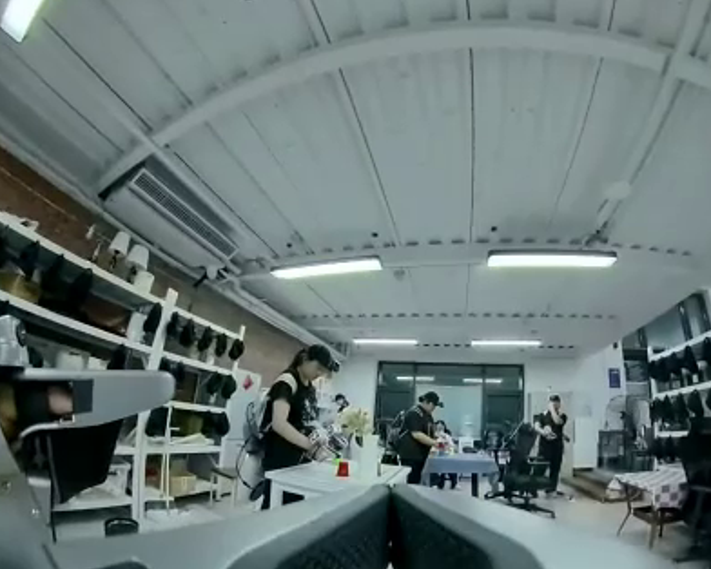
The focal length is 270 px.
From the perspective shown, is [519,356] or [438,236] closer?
[438,236]

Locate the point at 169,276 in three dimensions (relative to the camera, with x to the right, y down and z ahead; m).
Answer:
(-2.229, -0.182, 3.094)

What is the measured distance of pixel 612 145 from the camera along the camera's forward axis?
145.8 cm

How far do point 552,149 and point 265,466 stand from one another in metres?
2.886

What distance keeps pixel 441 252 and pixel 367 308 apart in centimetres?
224.2

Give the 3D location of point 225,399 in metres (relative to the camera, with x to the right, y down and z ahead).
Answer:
(-1.492, 1.222, 2.787)

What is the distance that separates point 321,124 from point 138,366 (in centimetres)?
247.5

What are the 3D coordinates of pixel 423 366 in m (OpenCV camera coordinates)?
(1.244, 1.495, 4.754)

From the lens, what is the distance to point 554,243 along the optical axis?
2515 mm

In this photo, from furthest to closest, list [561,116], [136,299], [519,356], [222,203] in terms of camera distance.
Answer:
1. [519,356]
2. [222,203]
3. [136,299]
4. [561,116]

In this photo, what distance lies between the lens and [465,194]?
2285 millimetres

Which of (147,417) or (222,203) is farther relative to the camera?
(222,203)

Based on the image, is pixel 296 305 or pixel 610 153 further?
pixel 296 305

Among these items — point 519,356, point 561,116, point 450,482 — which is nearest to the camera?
point 561,116

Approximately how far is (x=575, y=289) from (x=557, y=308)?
0.697m

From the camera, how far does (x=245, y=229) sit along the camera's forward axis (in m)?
3.059

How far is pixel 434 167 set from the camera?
6.910 feet

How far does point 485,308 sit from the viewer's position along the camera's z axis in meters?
4.145

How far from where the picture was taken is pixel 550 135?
1.593 meters

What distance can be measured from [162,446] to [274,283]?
9.111 feet

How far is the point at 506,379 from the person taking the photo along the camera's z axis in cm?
420.9

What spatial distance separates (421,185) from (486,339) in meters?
3.222

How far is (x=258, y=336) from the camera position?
4417mm
